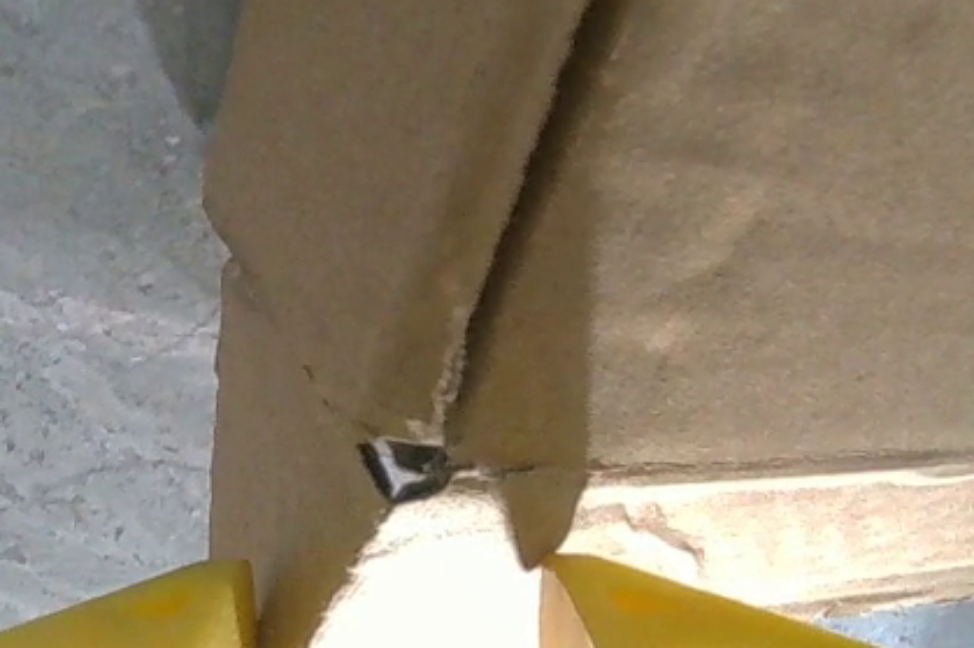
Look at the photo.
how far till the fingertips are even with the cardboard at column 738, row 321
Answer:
Approx. 0.9 centimeters.
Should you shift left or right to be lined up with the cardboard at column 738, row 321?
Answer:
Should be right.
